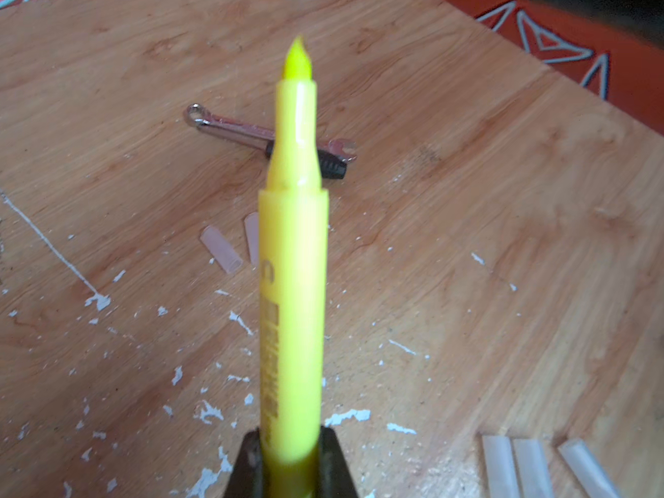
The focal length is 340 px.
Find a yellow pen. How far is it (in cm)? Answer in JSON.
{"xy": [294, 199], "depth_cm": 6.7}
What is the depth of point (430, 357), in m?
0.248
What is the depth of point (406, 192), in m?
0.314
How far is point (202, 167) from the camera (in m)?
0.308
